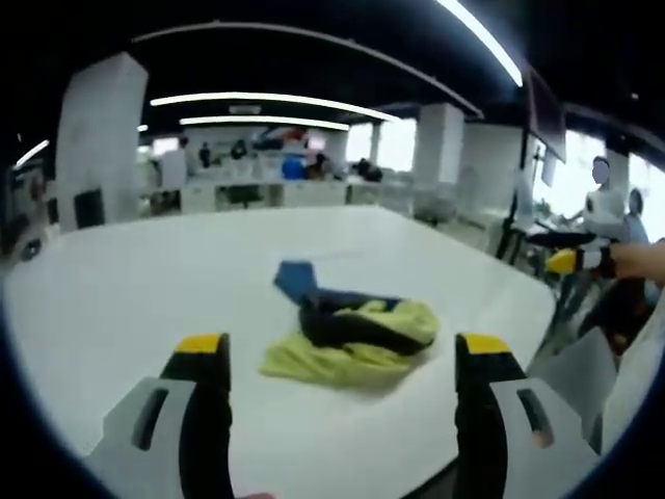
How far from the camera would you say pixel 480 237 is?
151.10 inches

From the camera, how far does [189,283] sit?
1.386 ft

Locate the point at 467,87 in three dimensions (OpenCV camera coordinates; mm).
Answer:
(2375, -2915, 2893)

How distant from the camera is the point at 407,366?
0.279 meters

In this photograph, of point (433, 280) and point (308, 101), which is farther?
point (308, 101)

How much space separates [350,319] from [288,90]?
544.2 cm

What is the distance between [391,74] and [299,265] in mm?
4216

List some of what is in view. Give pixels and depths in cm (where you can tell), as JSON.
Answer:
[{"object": "garment", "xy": [349, 343], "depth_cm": 29.9}, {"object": "big white table", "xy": [125, 301]}]

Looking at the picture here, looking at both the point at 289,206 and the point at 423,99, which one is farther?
the point at 423,99

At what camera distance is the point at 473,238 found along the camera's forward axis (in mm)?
3680

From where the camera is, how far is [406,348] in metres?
0.289

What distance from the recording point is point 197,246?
1.969 ft

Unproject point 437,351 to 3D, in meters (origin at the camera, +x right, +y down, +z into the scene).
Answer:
(0.165, 0.186, 0.318)

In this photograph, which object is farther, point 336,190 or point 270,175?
point 336,190

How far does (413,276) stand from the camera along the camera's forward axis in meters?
0.573

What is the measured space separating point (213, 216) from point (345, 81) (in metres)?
4.308

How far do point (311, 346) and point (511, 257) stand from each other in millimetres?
1933

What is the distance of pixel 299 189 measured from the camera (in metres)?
2.433
